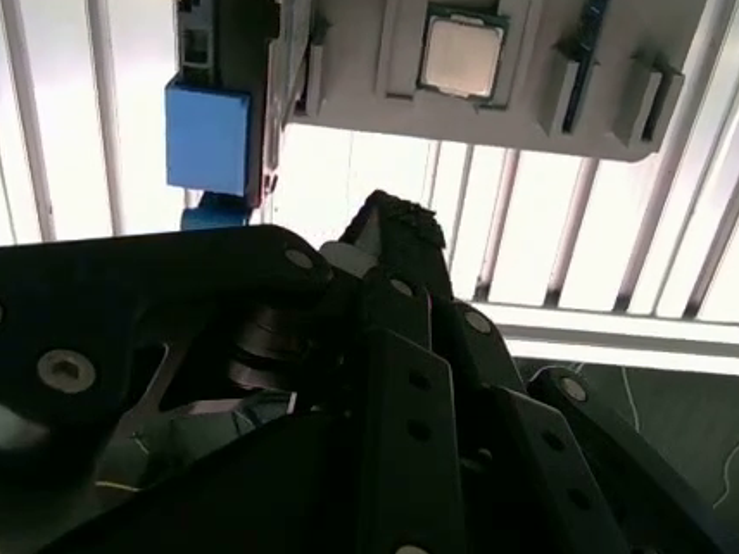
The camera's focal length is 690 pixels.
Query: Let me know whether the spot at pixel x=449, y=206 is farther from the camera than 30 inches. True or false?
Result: false
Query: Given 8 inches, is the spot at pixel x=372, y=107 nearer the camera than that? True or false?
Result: false
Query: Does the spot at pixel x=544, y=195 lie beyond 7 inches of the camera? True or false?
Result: true
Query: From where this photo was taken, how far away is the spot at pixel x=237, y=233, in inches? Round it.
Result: 4
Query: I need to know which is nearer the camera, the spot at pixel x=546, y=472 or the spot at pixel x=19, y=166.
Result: spot at pixel x=546, y=472
